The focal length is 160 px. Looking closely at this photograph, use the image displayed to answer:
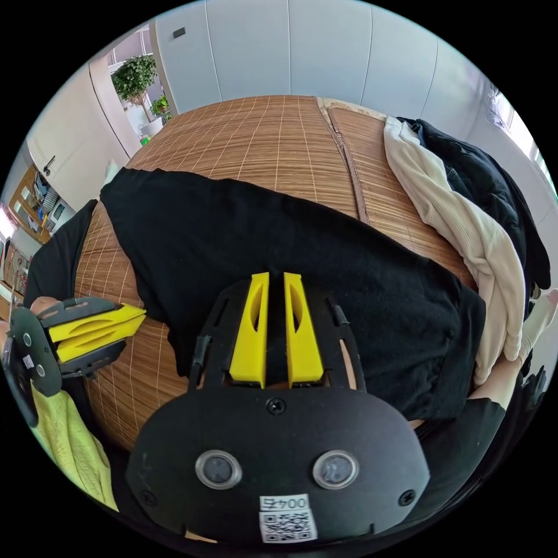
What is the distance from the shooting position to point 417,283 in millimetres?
194

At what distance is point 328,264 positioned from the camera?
21.2 centimetres

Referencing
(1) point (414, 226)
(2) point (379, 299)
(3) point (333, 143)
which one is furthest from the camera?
(3) point (333, 143)

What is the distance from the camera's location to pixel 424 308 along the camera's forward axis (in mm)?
172

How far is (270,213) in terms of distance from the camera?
0.25 m

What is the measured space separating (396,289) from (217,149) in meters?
0.56

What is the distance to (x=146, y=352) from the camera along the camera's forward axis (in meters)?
0.20

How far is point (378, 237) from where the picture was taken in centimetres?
21.3

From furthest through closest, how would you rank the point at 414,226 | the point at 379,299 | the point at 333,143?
the point at 333,143 > the point at 414,226 > the point at 379,299

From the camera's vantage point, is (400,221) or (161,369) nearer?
(161,369)

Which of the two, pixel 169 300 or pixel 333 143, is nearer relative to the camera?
pixel 169 300

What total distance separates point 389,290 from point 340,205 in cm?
17.6

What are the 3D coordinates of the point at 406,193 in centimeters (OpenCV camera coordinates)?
(30.0, -21.7, 28.9)

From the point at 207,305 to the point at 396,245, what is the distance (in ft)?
0.95

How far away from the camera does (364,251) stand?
0.709 ft

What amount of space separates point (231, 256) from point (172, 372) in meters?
0.20

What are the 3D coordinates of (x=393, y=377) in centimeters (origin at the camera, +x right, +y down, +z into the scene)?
(14.1, 11.8, 15.5)

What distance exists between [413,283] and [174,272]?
365mm

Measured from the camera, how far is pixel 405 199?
0.924 feet

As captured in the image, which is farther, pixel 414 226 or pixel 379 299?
pixel 414 226

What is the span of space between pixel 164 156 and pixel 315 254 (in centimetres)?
65.7

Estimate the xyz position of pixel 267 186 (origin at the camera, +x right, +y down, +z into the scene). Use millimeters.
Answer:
(-29, -192, 289)

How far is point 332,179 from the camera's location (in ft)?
0.97
